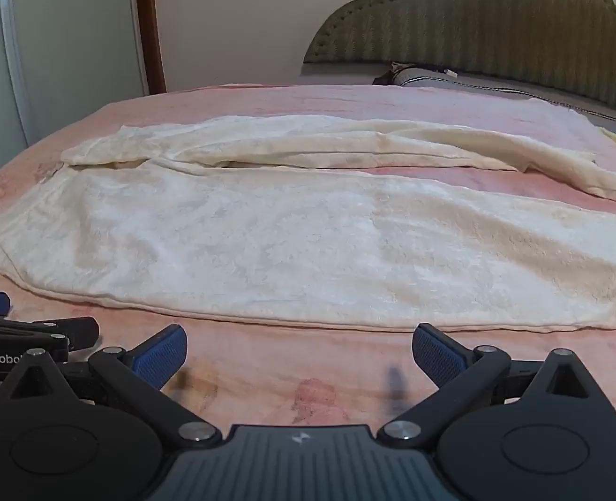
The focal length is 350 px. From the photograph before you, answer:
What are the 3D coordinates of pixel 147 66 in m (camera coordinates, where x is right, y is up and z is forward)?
(-0.806, 0.926, 1.451)

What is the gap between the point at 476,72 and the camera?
1190 mm

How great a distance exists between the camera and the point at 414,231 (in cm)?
26.0

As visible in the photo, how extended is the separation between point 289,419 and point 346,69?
1.501 meters

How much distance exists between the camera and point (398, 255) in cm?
24.2

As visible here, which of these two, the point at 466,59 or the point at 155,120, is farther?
the point at 466,59

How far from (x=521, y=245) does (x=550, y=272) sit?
0.031 metres

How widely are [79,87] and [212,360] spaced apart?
4.692ft

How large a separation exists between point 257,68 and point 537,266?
1.541m

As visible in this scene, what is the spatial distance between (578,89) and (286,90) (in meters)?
1.362

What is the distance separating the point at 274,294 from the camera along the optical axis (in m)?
0.216

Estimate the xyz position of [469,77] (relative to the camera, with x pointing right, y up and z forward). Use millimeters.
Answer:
(649, 696, 1176)

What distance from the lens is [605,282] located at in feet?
0.613

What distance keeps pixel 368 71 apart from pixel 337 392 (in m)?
1.475

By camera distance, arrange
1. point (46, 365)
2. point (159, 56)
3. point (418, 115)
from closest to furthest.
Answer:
point (46, 365) < point (418, 115) < point (159, 56)

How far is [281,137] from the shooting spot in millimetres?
374

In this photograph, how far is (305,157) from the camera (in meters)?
0.346

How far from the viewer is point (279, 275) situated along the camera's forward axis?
9.06 inches

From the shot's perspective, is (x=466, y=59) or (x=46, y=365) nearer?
(x=46, y=365)

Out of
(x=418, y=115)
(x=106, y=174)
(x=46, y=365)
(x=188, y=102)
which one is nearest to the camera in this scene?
(x=46, y=365)

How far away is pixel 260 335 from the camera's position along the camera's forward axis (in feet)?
0.625

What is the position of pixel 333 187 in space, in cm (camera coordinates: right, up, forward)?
(2.3, 5.7, 31.5)

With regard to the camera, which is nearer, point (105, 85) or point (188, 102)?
point (188, 102)
